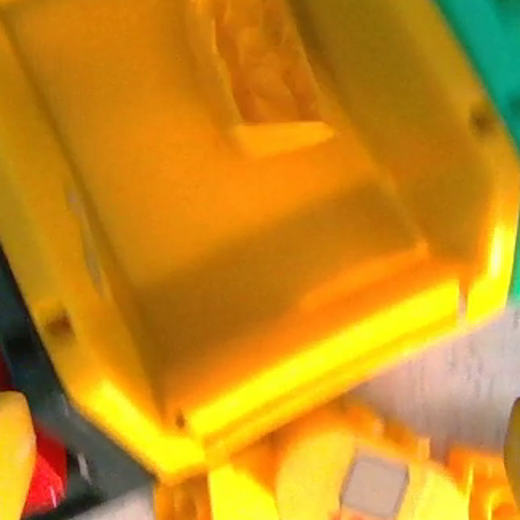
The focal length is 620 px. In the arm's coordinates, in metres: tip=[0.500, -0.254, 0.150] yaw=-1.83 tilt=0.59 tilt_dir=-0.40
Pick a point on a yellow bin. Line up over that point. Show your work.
Yellow bin: pixel (131, 193)
Going straight down, the gripper lands at: (238, 352)
Gap right in the image ≈ -0.037 m
Gap up in the image ≈ 0.051 m
Image right, in the arm's axes = (cos(yaw), sin(yaw)) = (cos(-1.83), sin(-1.83)) = (-0.256, -0.967)
Image up, in the arm's axes = (-sin(yaw), cos(yaw)) = (0.967, -0.256)
Move = gap right × image right + gap up × image up = -0.037 × (-0.256, -0.967) + 0.051 × (0.967, -0.256) = (0.059, 0.023) m
New position = tip + move = (0.500, -0.254) + (0.059, 0.023) = (0.559, -0.231) m
Length of the move = √(0.059² + 0.023²) = 0.063 m
Lined up to begin with (within 0.02 m)? 0.063 ≥ 0.02, so no
